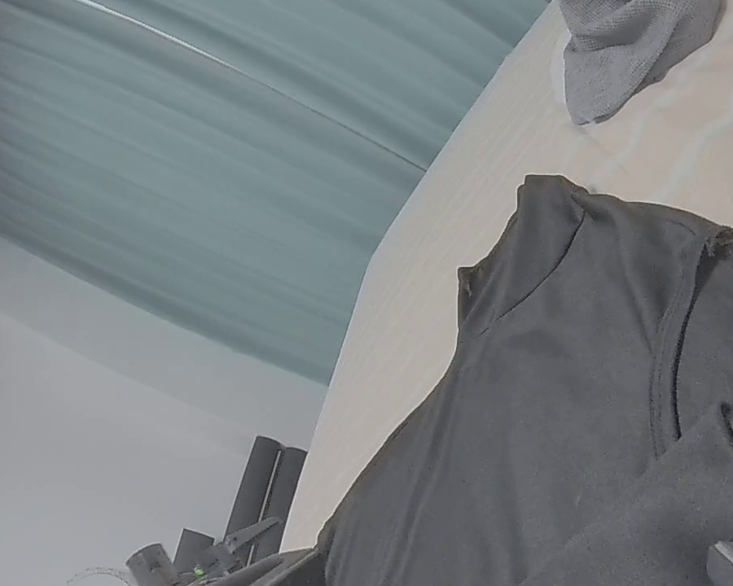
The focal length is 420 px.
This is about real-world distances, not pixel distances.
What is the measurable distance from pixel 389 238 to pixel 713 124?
130.0 cm

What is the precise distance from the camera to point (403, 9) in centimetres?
136.6

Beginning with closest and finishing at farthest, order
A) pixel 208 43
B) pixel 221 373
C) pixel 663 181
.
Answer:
pixel 663 181
pixel 208 43
pixel 221 373

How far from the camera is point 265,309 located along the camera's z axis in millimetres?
2518

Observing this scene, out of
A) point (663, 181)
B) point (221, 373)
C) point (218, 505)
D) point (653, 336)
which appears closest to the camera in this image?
point (653, 336)

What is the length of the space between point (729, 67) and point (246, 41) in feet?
5.776

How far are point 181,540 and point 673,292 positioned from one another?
7.867 ft

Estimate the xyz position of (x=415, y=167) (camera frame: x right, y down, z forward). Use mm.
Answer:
(184, -513, 1712)

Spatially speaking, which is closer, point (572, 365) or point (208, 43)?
point (572, 365)

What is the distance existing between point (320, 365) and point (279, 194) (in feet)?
3.880

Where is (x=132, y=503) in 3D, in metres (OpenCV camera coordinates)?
(-1.318, 1.045, 2.068)

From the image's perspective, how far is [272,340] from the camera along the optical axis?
2.684m

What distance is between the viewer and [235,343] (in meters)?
2.794

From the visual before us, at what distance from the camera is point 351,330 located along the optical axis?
1305mm

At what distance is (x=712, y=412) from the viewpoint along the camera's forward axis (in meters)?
0.106

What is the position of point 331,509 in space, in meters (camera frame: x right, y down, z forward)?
(-0.068, 0.323, 0.609)

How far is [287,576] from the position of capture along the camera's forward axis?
0.079 meters

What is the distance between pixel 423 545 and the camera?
0.926 ft

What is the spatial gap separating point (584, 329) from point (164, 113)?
2.110 meters

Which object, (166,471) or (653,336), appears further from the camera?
(166,471)

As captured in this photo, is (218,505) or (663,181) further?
(218,505)

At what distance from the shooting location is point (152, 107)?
1836 mm

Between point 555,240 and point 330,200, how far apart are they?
1714 mm
